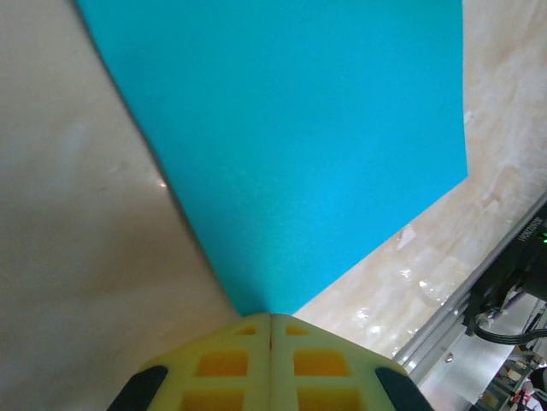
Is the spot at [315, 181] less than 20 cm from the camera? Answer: Yes
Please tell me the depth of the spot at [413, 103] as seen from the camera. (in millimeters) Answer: 109
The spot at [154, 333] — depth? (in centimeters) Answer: 8.1
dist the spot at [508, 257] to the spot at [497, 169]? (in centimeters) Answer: 14.6
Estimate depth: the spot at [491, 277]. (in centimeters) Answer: 28.7
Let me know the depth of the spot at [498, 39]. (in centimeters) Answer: 13.4
